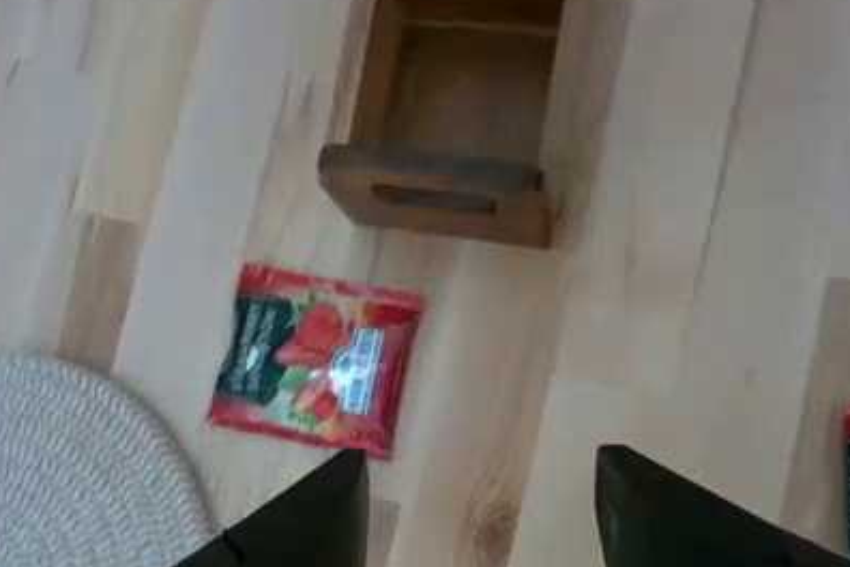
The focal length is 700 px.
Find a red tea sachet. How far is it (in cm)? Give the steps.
Position in the image: (312, 376)
Opposite edges: (232, 342), (402, 377)
Span in the image = sqrt((402 - 232)^2 + (377 - 342)^2) = 174 px
True span: about 7.0 cm
Depth = focal length * true span / span in the image = 700 * 7.0 / 174 = 28.2 cm
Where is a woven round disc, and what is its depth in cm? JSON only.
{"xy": [1, 495], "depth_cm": 28.0}
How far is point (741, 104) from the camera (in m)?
0.257
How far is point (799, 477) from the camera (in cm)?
24.1
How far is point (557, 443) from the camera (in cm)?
25.5
